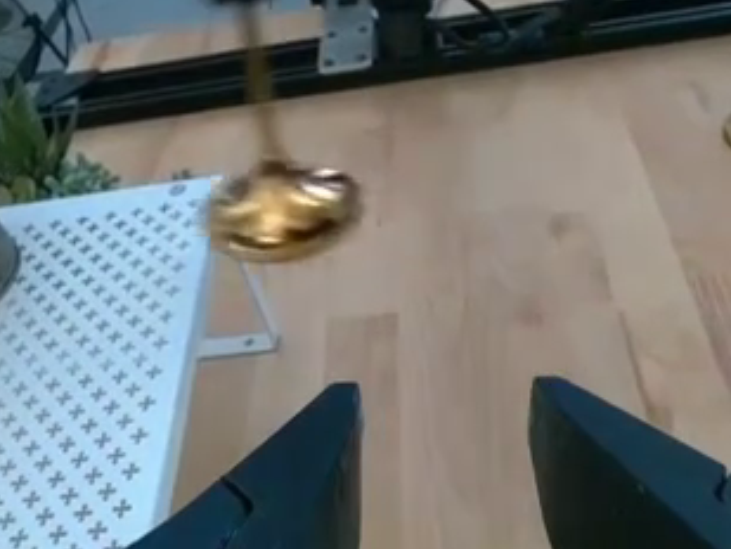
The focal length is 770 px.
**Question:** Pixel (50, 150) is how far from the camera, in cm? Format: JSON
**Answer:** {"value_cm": 56.1}

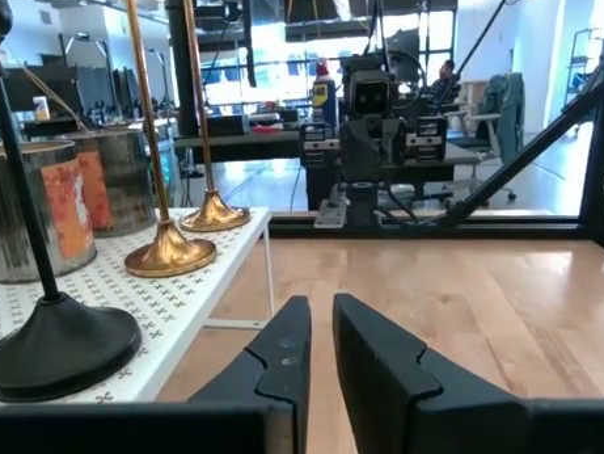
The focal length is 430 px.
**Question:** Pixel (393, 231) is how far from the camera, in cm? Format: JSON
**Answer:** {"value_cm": 72.6}

